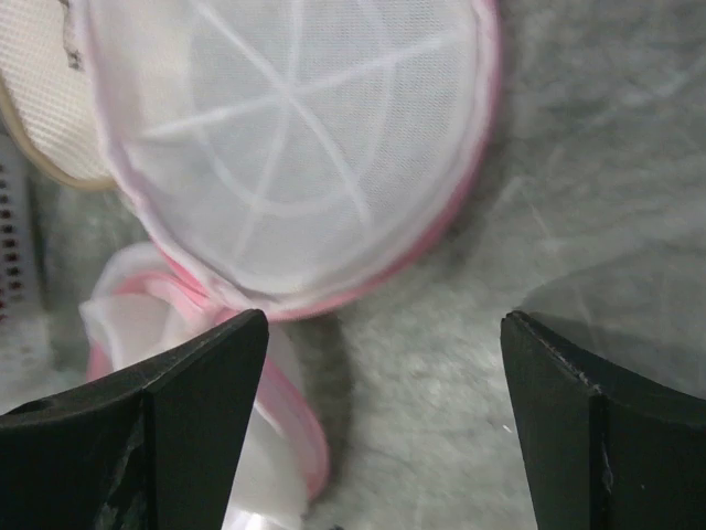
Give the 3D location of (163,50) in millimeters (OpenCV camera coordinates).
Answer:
(-71, -81, 187)

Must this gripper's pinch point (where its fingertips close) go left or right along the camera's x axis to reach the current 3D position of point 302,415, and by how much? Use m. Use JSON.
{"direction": "left", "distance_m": 0.029}

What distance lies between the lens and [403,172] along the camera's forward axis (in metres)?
0.157

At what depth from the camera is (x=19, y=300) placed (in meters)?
0.372

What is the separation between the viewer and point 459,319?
161mm

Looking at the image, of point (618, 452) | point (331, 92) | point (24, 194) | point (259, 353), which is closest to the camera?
point (618, 452)

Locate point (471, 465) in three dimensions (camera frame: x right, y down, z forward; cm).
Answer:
(4.3, 7.3, 17.0)

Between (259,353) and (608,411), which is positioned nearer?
(608,411)

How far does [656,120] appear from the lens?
0.113 m

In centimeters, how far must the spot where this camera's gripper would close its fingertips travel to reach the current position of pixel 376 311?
3.5

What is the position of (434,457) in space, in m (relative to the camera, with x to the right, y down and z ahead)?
(0.031, 0.074, 0.181)

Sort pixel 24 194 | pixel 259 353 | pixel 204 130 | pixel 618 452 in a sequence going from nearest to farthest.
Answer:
pixel 618 452 < pixel 259 353 < pixel 204 130 < pixel 24 194

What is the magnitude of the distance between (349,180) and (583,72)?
0.083 meters

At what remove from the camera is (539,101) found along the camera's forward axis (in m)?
0.131

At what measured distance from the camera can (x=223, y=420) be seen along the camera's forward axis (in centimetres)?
11.7

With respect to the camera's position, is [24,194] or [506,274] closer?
[506,274]

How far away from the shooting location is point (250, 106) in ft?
0.617

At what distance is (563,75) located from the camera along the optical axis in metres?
0.125

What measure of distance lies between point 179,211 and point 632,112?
16.7cm

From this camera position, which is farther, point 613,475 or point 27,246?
point 27,246

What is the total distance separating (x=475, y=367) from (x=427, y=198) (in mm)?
60

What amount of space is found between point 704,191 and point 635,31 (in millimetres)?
44

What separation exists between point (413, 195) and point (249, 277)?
0.068m

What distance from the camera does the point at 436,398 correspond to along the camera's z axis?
0.571 feet

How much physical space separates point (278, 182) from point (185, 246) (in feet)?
0.147

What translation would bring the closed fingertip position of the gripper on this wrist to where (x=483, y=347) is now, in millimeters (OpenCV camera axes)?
(34, 10, 9)

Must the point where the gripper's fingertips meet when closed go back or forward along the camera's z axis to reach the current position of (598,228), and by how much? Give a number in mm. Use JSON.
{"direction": "back", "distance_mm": 22}
